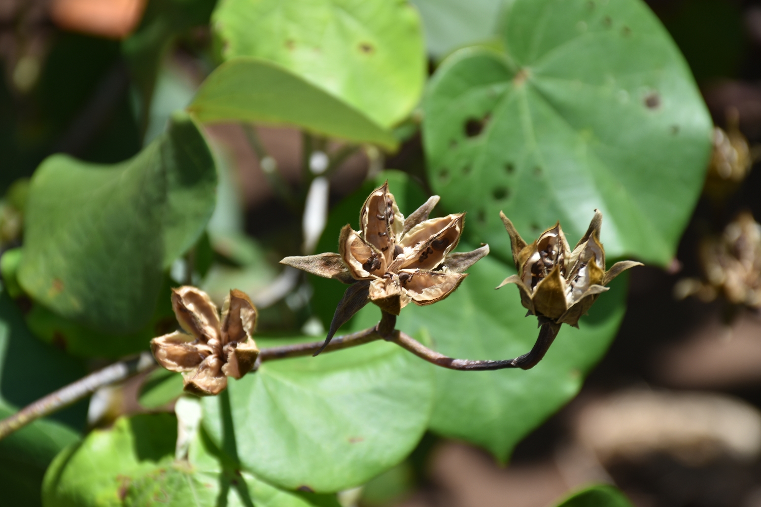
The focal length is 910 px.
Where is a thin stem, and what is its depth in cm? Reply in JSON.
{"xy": [481, 364], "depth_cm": 20.2}
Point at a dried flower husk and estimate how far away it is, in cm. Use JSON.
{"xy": [394, 257], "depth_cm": 20.6}
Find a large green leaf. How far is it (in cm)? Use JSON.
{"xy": [490, 339], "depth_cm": 28.4}
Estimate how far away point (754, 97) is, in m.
0.424
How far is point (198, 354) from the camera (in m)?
0.215
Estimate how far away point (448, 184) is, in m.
0.279
